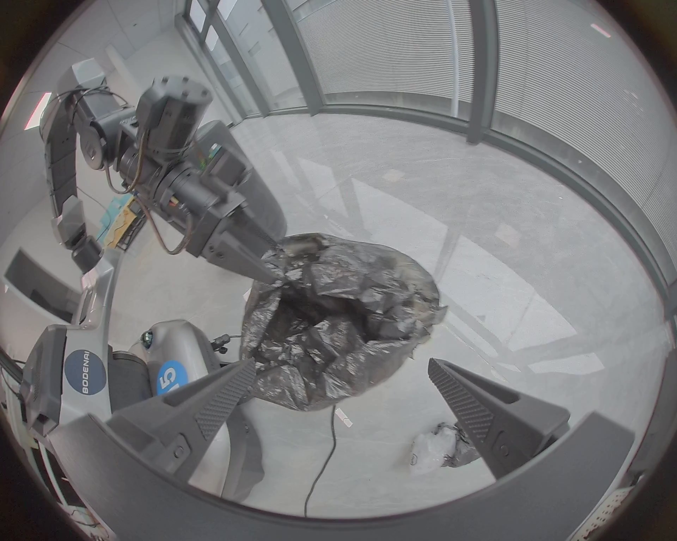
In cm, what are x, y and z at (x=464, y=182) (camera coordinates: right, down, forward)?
(47.8, -33.3, 57.0)

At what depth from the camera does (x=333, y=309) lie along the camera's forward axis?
0.207 metres

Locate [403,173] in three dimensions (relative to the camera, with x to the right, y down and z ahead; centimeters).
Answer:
(27.0, -40.2, 67.6)

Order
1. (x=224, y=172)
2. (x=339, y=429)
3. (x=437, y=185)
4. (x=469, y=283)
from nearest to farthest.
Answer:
1. (x=224, y=172)
2. (x=339, y=429)
3. (x=469, y=283)
4. (x=437, y=185)

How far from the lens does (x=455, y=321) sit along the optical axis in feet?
1.274

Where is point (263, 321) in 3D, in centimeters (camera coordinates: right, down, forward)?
(-8.9, 6.0, 20.6)

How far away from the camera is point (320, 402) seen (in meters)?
0.161

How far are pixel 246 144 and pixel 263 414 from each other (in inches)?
89.33

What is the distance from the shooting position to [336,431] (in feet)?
1.131

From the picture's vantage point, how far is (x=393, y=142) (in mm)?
812

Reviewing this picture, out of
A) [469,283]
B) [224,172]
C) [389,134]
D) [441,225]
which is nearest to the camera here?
[224,172]

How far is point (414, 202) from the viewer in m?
0.589

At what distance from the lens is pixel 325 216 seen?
67.5 centimetres

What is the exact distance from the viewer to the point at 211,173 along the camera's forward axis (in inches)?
5.74

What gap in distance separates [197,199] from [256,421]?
0.556m

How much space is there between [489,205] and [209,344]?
36.26 inches

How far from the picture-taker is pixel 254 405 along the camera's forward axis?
41.9 centimetres

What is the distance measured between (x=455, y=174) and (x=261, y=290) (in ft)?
2.602

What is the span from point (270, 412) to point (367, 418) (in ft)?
0.852

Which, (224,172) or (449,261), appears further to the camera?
(449,261)

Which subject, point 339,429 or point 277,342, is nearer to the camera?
point 277,342

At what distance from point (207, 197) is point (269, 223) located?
1.467ft

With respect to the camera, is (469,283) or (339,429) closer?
(339,429)
